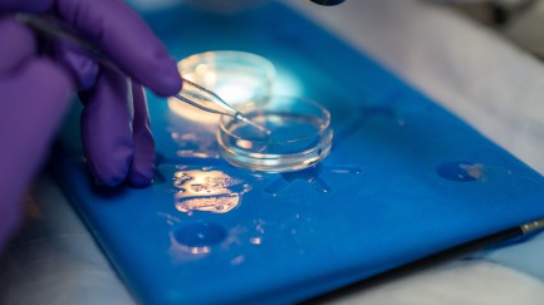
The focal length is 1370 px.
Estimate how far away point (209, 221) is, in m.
0.639
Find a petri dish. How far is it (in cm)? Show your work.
Pixel: (282, 138)
Endpoints: (219, 142), (331, 129)
Apparent span = √((331 − 219)² + (142 − 129)²) = 113 px
True span ≈ 5.7 cm
Distance from the camera = focal length × true span / apparent span = 1370 × 5.7 / 113 = 69.1 cm
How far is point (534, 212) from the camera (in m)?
0.646
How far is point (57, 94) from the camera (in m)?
0.566
